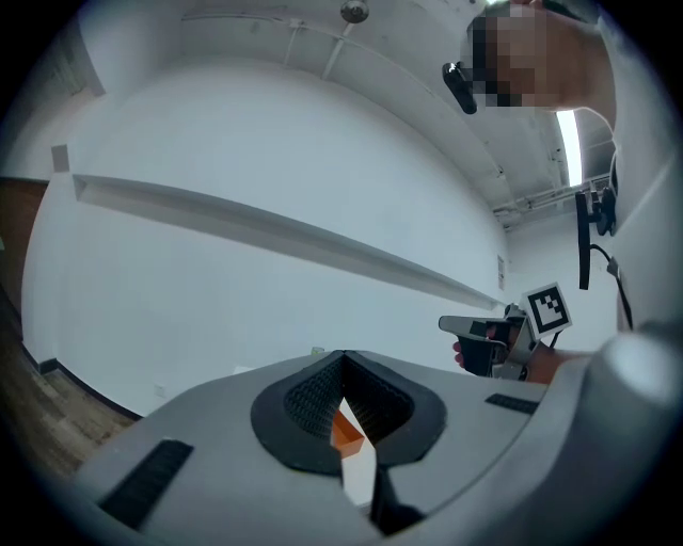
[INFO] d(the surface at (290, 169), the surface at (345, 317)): 0.935 m
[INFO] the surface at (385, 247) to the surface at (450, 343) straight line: 1.371 m
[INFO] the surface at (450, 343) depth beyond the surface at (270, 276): 0.615 m
